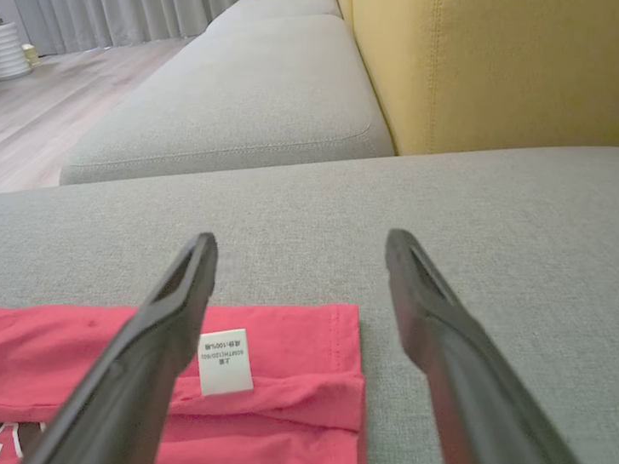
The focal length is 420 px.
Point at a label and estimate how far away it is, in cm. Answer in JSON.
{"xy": [224, 348], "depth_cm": 21.2}
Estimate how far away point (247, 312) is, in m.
0.265
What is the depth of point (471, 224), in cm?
33.8
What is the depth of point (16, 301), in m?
0.322
